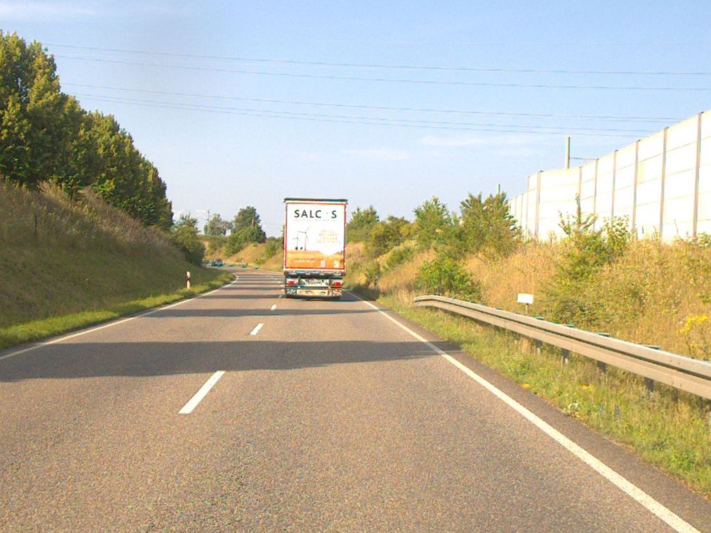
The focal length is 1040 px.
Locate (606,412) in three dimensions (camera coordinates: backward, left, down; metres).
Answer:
(-10.12, -2.43, 1.35)

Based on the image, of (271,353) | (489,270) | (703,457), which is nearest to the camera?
(703,457)

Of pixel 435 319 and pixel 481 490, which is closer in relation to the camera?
pixel 481 490

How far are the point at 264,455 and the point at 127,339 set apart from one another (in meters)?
12.3

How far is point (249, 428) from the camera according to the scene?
9.62 m

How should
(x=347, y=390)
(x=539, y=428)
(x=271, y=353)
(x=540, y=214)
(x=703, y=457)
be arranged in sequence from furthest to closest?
1. (x=540, y=214)
2. (x=271, y=353)
3. (x=347, y=390)
4. (x=539, y=428)
5. (x=703, y=457)

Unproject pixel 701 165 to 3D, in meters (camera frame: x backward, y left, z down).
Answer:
(-40.53, -13.41, -3.73)

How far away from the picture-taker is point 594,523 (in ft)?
20.9

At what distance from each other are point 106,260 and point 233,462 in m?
45.1

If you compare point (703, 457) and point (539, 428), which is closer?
point (703, 457)

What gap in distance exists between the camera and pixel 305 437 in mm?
9161

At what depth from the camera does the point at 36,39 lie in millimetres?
53361

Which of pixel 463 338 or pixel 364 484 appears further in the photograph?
pixel 463 338

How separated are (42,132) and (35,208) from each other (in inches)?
282

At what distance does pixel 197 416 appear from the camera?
10244 millimetres

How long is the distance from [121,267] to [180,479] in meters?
46.5

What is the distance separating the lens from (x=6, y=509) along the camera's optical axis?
6.39 m

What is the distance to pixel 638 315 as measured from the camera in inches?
850

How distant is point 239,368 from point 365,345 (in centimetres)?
492

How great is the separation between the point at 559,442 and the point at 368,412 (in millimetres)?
2277

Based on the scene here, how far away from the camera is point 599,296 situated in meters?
24.4

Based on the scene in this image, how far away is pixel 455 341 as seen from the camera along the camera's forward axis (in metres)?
20.4

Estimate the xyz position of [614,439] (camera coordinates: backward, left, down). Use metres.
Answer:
(-9.28, -2.30, 1.47)
